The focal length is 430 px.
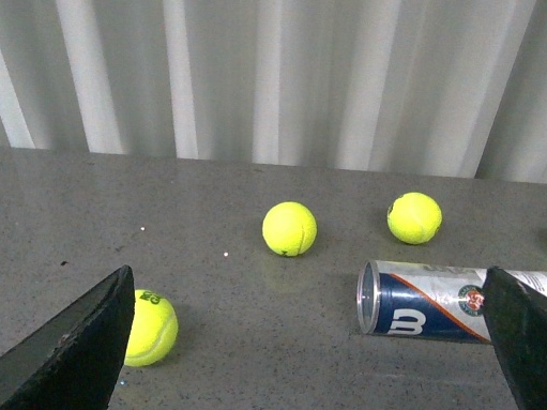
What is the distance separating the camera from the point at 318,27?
0.63 metres

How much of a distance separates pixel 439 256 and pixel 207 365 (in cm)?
33.2

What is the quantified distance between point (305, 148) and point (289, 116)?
7.0 centimetres

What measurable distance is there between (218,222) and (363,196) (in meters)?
0.24

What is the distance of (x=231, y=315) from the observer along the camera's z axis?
17.70 inches

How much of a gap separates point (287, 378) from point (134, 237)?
0.28m

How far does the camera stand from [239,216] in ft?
1.98

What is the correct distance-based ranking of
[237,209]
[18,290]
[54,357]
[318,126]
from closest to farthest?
[54,357], [18,290], [237,209], [318,126]

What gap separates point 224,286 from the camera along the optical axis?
19.13 inches

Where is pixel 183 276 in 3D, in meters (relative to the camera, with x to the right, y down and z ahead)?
(-0.104, 0.083, 0.495)

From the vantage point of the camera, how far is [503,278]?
0.10 meters

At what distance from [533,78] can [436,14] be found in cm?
19.7

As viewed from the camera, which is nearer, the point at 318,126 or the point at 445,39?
the point at 445,39

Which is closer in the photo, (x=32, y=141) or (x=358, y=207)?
(x=358, y=207)

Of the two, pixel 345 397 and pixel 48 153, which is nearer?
pixel 345 397

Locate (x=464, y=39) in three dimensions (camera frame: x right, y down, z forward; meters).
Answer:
(0.284, -0.247, 0.631)

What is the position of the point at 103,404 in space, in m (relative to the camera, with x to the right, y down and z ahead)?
(-0.035, 0.041, 0.087)

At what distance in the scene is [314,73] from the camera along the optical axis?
66.4 cm

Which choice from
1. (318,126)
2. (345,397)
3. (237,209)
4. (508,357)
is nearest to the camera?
(508,357)

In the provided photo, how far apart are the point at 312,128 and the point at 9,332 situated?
1.681 feet

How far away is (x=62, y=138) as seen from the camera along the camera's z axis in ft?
2.50

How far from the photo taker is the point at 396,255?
1.822ft

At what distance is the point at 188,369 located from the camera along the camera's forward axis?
1.284ft
